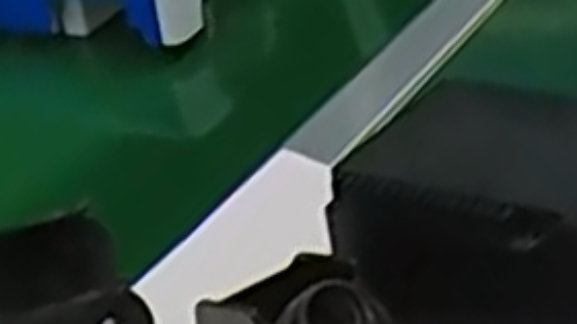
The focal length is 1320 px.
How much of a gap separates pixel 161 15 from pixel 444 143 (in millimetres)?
339

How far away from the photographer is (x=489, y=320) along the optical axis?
0.543 m

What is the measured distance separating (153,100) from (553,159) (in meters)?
0.442

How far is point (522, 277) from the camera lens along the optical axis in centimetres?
52.1

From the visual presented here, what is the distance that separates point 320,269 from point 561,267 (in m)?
0.101

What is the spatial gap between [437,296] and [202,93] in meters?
0.395

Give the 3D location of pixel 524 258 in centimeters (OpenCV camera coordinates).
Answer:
(9.3, 3.8, 51.7)

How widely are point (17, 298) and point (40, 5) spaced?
501mm

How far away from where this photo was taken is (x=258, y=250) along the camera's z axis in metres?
0.711

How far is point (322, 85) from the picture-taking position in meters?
1.694

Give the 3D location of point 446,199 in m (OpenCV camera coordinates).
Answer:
(0.064, 0.015, 0.536)

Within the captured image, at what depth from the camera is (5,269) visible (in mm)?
422

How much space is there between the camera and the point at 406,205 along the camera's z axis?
1.797 feet

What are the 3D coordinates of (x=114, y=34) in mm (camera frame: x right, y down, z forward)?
(-121, -89, 933)

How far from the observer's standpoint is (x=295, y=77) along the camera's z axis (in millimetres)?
1699

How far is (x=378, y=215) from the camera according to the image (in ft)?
1.834

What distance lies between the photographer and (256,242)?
712 mm
